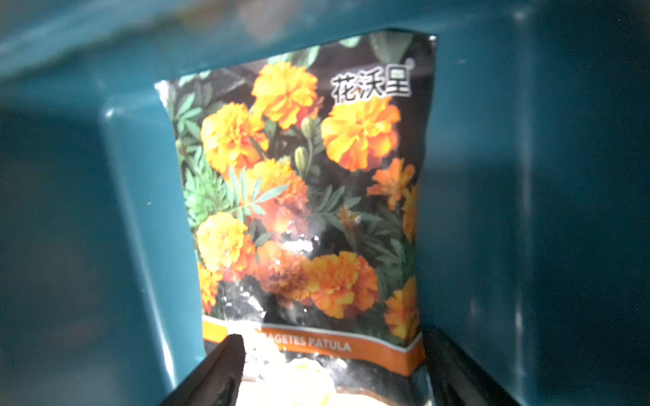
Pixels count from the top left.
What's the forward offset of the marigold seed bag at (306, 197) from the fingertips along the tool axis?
1.5 cm.
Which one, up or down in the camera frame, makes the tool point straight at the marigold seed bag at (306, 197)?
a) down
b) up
b
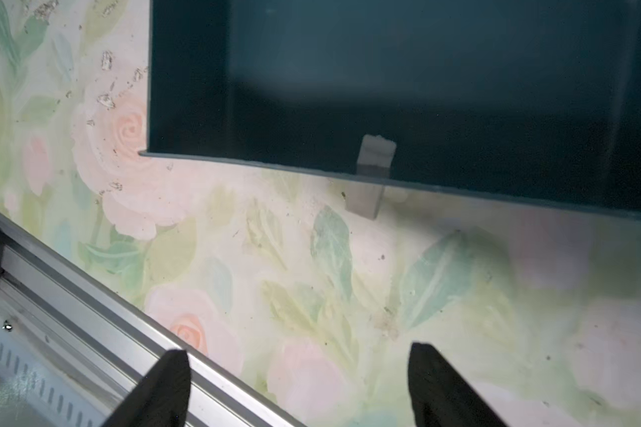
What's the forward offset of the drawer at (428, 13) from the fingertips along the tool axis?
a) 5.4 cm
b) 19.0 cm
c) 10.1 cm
c
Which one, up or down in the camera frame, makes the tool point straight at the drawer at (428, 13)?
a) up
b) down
a
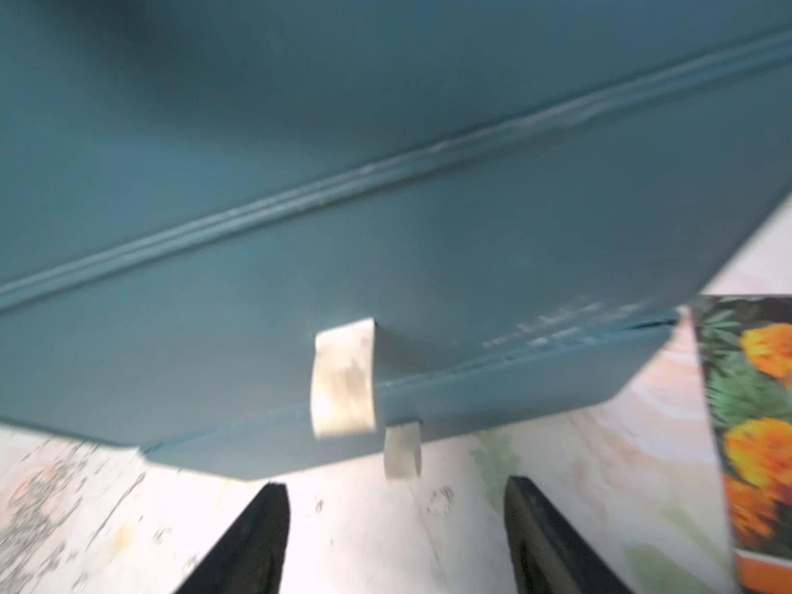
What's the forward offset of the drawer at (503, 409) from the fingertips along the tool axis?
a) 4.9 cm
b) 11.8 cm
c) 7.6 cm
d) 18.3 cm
a
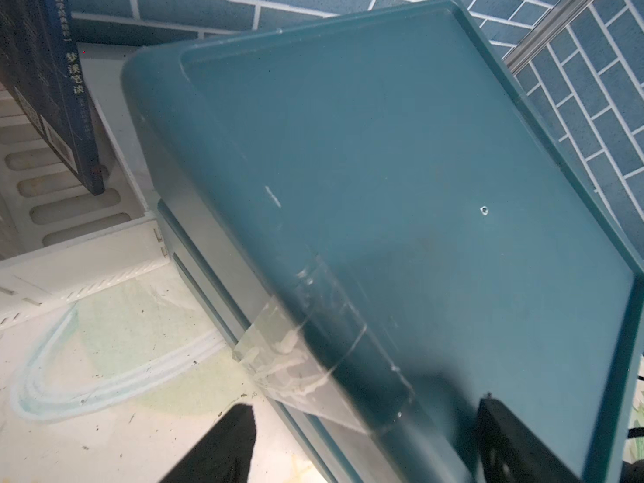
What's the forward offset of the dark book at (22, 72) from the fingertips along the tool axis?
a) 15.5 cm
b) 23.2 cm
a
